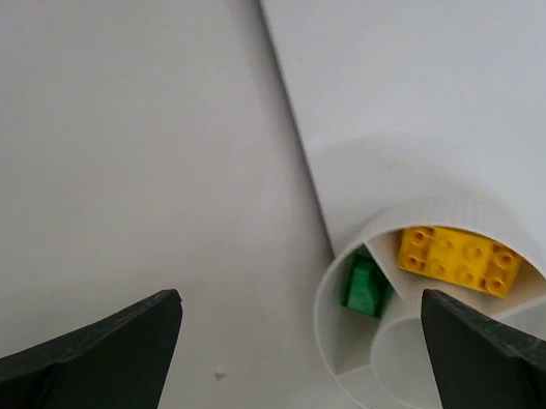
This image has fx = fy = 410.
<question>If a flashlight at the yellow lego at pixel (x=461, y=258) were aimed straight at the green lego at pixel (x=367, y=292), which way across the photo would its beam point, left or right?</question>
<answer>Left</answer>
<question>If you traced a finger across the picture starting from its left side, would it hit the yellow lego at pixel (x=461, y=258) after the green lego at pixel (x=367, y=292)?</question>
<answer>Yes</answer>
<question>Swinging the camera left or right would put the round white container at pixel (x=376, y=357) farther from the centre of view. Which is it?</question>
<answer>Left</answer>
